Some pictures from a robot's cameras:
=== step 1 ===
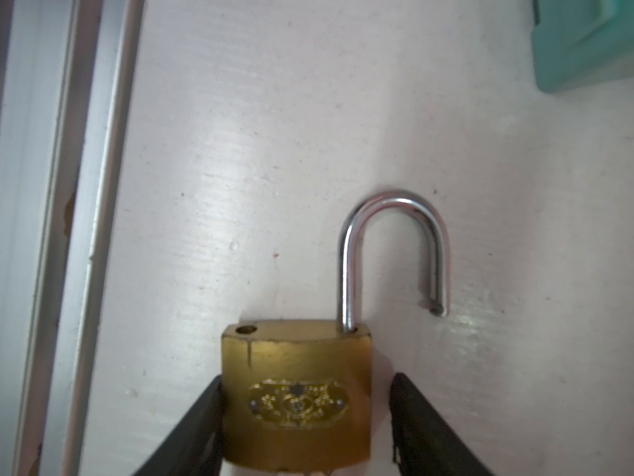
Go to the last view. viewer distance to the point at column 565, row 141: 9.5 cm
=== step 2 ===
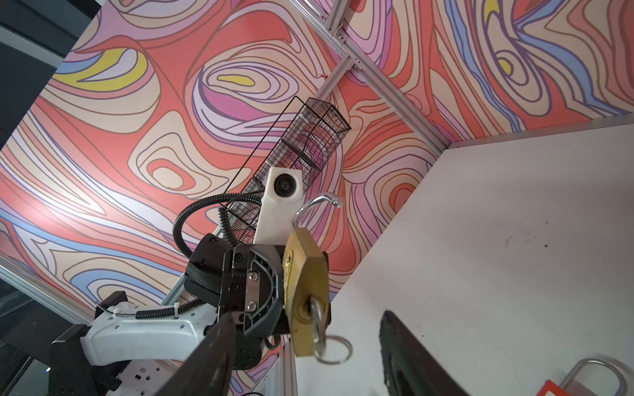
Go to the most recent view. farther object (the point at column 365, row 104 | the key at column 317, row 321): The point at column 365, row 104
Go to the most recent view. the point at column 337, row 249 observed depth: 70.9 cm
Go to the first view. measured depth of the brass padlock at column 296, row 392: 8.1 cm
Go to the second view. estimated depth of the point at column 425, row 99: 60.4 cm
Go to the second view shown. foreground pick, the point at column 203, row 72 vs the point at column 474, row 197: The point at column 474, row 197
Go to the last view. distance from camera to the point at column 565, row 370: 21.8 cm
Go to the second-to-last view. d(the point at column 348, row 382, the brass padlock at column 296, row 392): 1.6 cm
